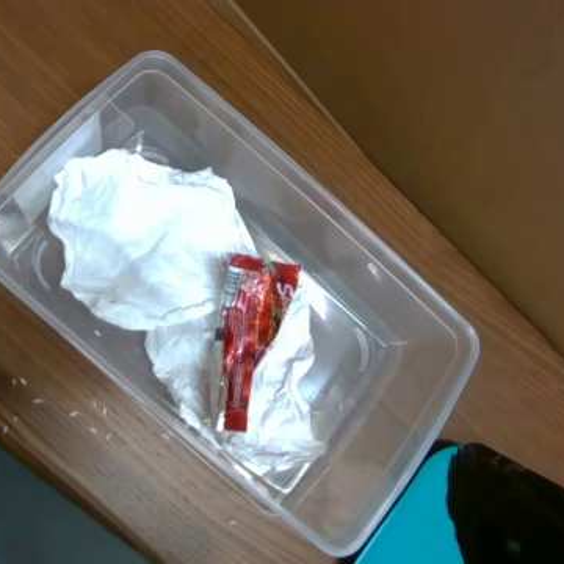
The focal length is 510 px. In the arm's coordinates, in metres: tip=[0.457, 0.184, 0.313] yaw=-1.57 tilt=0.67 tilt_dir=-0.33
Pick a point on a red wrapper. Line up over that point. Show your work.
Red wrapper: at (260, 282)
Where the gripper would land: (106, 392)
Gap right in the picture ≈ 0.113 m
Gap up in the picture ≈ 0.085 m
Picture right, in the arm's axes = (cos(yaw), sin(yaw)) = (cos(-1.57), sin(-1.57)) = (0.001, -1.000)
Picture up, in the arm's axes = (-sin(yaw), cos(yaw)) = (1.000, 0.001)
Move = gap right × picture right + gap up × picture up = 0.113 × (0.001, -1.000) + 0.085 × (1.000, 0.001) = (0.085, -0.113) m
Target = tip + move = (0.457, 0.184) + (0.085, -0.113) = (0.542, 0.071) m
Distance to move = √(0.085² + (-0.113)²) = 0.141 m
Lined up to begin with (within 0.02 m)? 0.141 ≥ 0.02, so no
